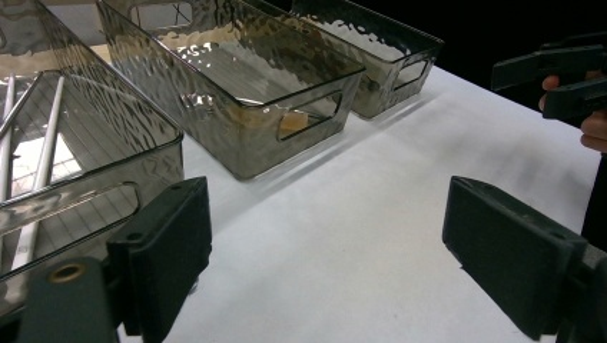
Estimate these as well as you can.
Would you say the spot at pixel (465, 259) sits under 5 centimetres away from the camera?
[1] No [2] Yes
1
Would you say the spot at pixel (172, 27) sits under 20 centimetres away from the camera?
[1] Yes [2] No
2
Would you say the spot at pixel (241, 113) sits under 15 centimetres away from the camera?
[1] Yes [2] No
2
